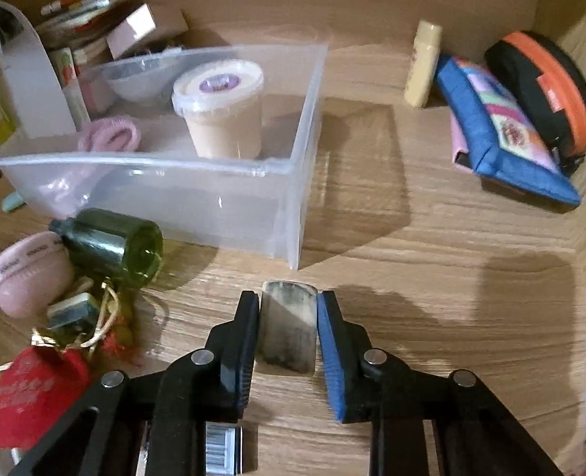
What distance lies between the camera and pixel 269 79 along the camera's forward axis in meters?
0.232

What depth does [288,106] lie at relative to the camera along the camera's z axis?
260 millimetres

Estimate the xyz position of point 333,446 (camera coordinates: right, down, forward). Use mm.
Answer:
(20, 100, 114)

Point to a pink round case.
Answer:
[28, 273]

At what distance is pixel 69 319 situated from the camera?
4.90 inches

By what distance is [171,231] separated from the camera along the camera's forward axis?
17.5cm

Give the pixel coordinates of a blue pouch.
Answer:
(505, 130)

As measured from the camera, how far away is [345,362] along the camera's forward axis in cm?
7.5

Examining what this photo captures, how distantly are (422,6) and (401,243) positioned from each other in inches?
10.74

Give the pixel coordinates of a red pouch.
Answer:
(25, 394)

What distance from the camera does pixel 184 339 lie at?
0.147 meters

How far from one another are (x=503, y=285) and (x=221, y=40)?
0.385 meters

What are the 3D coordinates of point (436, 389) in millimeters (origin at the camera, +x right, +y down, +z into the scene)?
(39, 41, 65)

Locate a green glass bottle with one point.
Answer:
(116, 250)

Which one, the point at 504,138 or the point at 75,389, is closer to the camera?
the point at 75,389

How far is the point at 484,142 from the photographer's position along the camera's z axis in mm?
172

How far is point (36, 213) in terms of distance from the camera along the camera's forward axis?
7.86 inches

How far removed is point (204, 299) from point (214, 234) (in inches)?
1.52

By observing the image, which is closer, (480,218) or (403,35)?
(480,218)

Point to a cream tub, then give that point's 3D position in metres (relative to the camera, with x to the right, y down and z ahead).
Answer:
(220,111), at (-0.047, -0.083, 0.177)

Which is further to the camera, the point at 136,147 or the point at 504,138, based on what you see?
the point at 136,147

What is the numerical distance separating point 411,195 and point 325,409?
16.2 cm

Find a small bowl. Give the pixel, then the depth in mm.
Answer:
[136, 80], 244 mm
